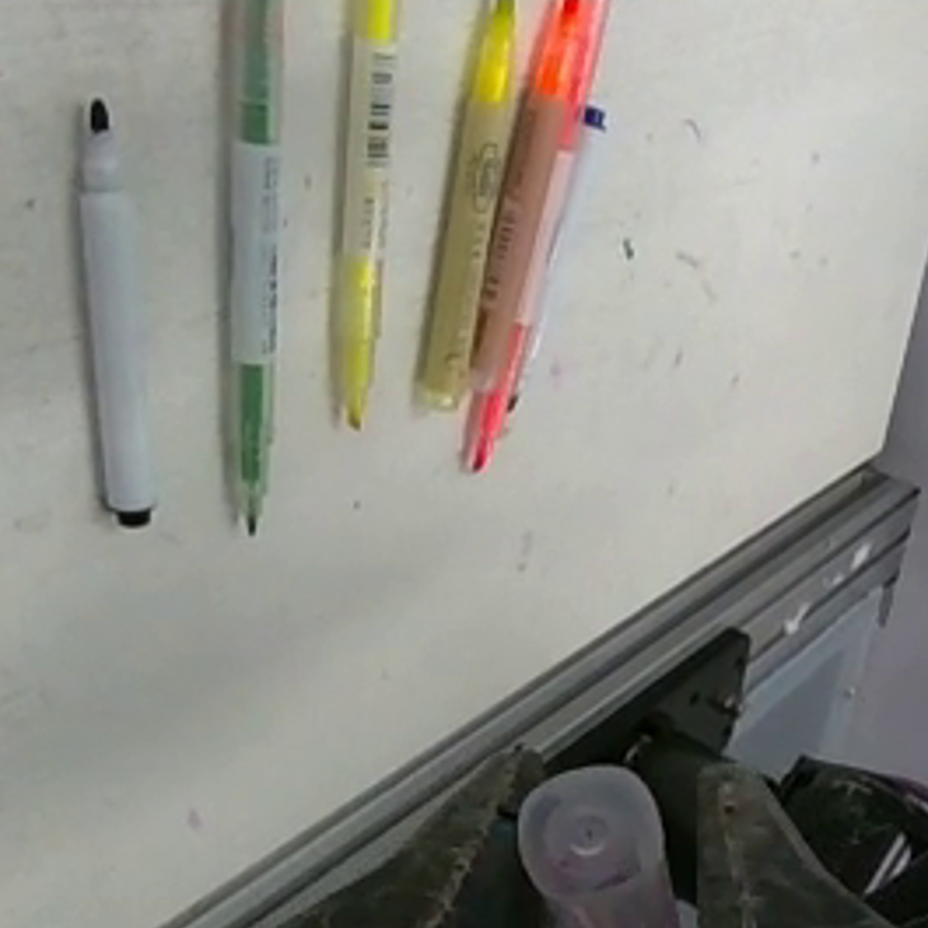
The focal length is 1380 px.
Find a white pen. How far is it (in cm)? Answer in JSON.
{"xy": [110, 218], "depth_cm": 26.7}
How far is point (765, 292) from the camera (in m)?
0.53
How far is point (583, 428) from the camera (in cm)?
45.6
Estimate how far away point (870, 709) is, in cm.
86.5
